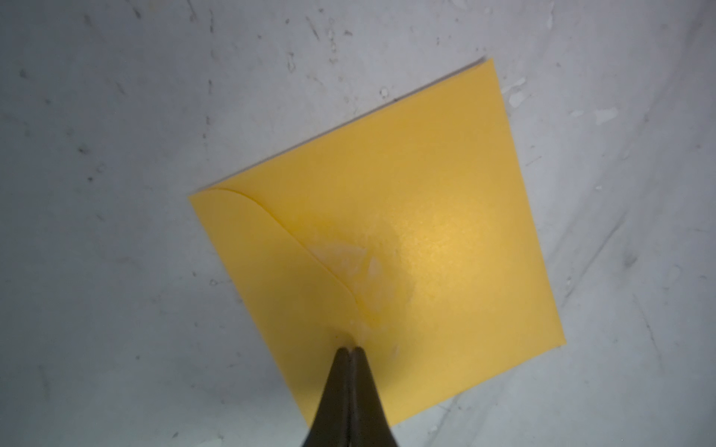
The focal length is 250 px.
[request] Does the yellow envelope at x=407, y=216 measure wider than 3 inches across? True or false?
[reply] True.
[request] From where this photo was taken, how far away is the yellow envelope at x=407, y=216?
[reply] Approx. 3.6 inches.
